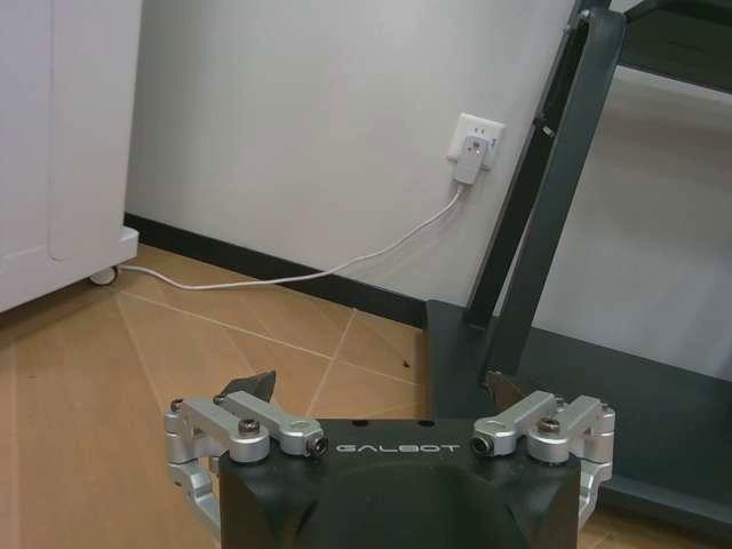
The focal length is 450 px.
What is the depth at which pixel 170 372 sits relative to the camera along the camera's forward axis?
23.80 inches

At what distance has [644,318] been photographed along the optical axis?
0.88 meters

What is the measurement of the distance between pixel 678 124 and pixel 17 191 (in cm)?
99.0

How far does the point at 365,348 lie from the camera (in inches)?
31.72

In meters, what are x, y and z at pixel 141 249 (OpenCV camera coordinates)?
(-0.472, -0.058, 0.953)

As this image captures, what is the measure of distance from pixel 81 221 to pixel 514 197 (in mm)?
645

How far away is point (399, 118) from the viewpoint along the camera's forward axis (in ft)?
2.75

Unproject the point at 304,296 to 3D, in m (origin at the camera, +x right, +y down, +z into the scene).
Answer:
(-0.120, 0.042, 0.946)

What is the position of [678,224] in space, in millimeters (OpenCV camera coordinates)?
(583, -96, 817)

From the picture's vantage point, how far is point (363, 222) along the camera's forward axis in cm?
90.7

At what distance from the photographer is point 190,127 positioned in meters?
0.90

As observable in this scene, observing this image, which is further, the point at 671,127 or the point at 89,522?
the point at 671,127

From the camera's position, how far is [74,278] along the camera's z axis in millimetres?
640

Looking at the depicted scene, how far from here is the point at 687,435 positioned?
24.47 inches

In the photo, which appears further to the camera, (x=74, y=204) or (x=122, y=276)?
(x=122, y=276)

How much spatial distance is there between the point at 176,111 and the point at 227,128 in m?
0.11

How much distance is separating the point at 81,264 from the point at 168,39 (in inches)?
19.34

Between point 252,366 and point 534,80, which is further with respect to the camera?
point 534,80

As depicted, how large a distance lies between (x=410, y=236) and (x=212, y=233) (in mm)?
427

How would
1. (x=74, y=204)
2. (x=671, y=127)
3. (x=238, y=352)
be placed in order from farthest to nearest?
(x=671, y=127) > (x=238, y=352) > (x=74, y=204)

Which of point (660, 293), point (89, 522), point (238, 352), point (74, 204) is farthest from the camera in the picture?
point (660, 293)

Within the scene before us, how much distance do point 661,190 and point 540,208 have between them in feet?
1.33

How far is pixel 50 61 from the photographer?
0.50m
